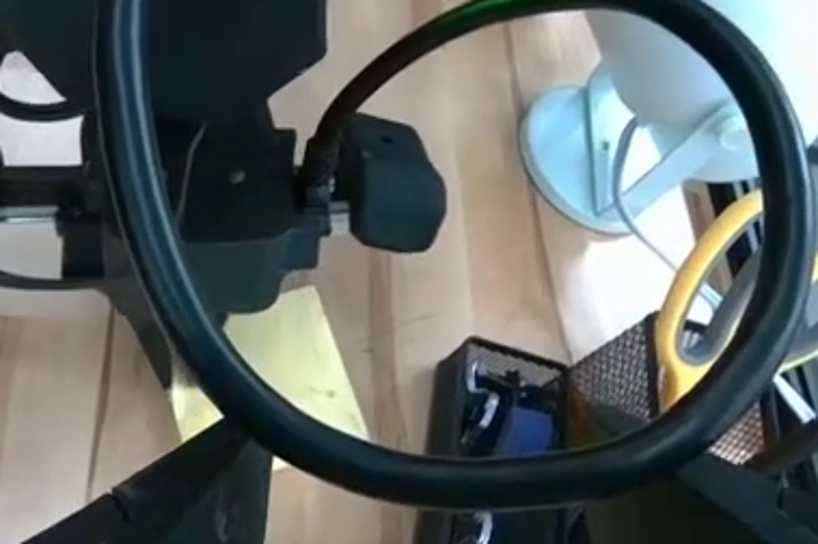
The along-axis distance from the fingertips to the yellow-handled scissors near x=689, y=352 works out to 14 centimetres.
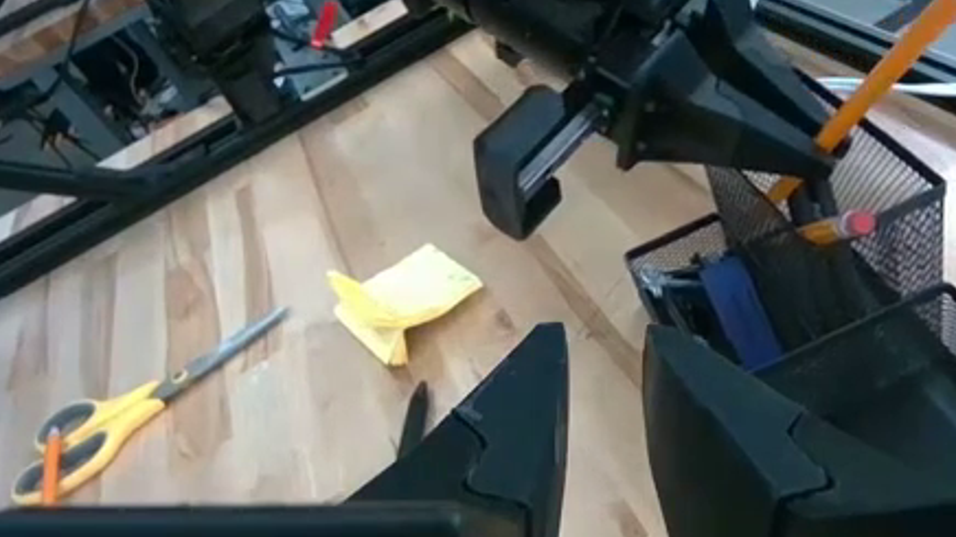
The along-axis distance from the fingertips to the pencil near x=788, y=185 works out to 16 centimetres.
